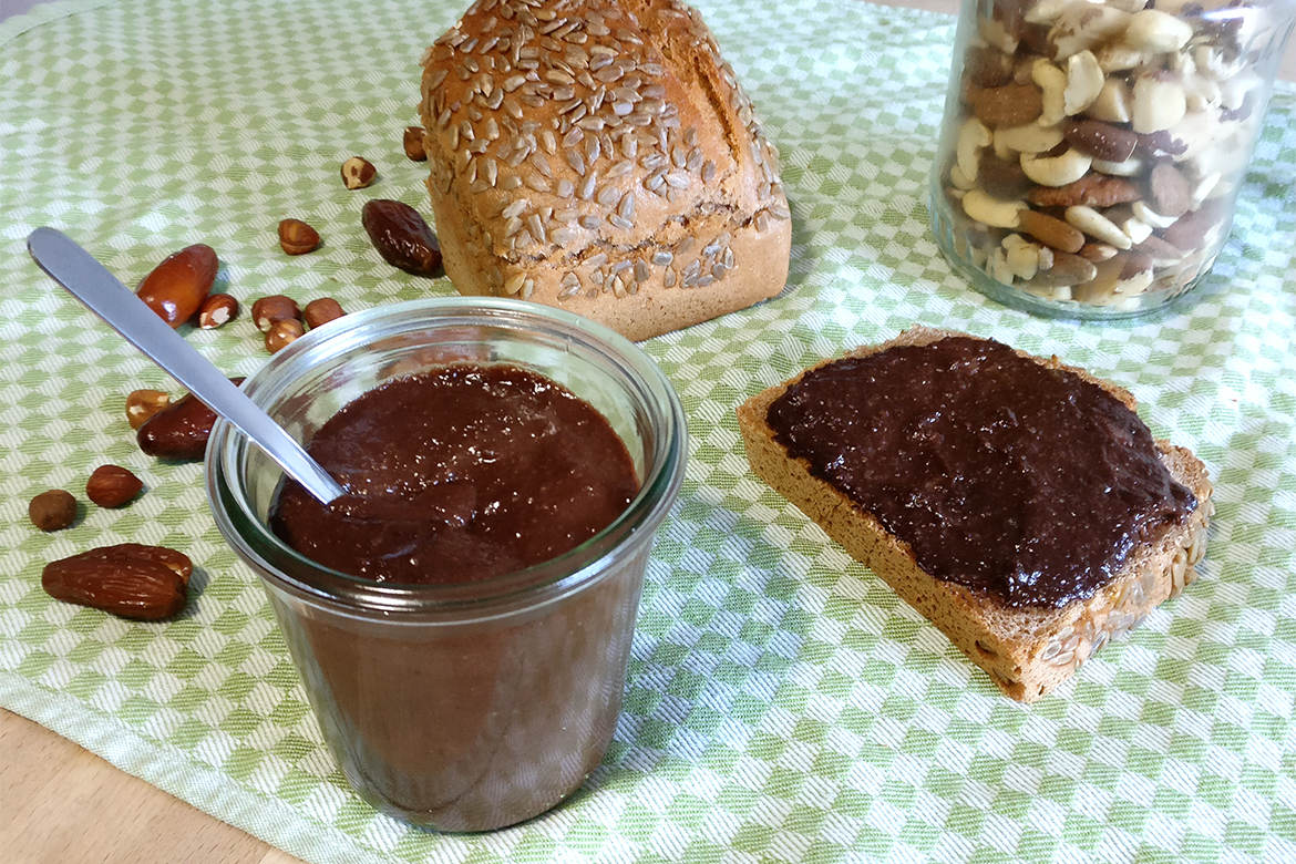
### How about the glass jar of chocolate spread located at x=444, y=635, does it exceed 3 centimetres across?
yes

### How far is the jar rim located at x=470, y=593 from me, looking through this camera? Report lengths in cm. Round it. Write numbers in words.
twenty-nine centimetres

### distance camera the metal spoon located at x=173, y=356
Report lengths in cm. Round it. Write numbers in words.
thirty centimetres

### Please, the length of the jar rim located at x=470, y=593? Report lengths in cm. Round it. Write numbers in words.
nine centimetres

